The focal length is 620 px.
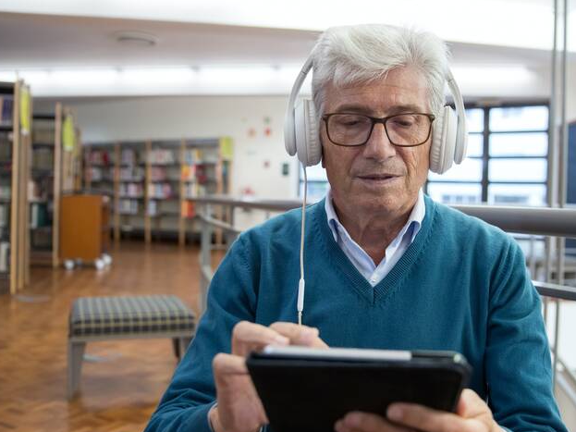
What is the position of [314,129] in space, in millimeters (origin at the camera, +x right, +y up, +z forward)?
(46, 146, 1061)

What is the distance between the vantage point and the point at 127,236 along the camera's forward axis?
45.2 feet

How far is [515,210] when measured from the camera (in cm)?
117

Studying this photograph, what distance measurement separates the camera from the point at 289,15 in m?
6.55

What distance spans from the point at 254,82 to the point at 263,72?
0.21 meters

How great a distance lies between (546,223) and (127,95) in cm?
1034

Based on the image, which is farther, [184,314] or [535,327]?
[184,314]

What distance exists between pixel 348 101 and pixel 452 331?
0.40 meters

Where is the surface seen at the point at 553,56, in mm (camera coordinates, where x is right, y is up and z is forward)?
(980, 587, 2274)

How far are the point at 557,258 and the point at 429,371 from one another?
5.20 feet

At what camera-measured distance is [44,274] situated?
754 centimetres

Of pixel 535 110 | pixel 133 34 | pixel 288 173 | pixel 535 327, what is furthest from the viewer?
pixel 288 173

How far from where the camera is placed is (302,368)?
589mm

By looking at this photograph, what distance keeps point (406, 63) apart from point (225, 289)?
0.46 metres

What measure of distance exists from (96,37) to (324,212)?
25.7 feet

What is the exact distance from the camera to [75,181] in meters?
11.1

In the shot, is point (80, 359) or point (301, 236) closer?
point (301, 236)

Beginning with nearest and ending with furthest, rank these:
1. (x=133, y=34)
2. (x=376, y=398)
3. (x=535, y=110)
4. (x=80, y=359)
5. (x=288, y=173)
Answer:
1. (x=376, y=398)
2. (x=80, y=359)
3. (x=133, y=34)
4. (x=535, y=110)
5. (x=288, y=173)

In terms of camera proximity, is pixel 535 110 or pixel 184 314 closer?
pixel 184 314

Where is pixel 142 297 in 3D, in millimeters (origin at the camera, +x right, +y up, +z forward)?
(-838, -472, 3630)

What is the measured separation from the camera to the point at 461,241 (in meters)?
1.00

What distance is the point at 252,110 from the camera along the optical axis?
40.5ft

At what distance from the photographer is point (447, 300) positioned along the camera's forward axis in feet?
3.12
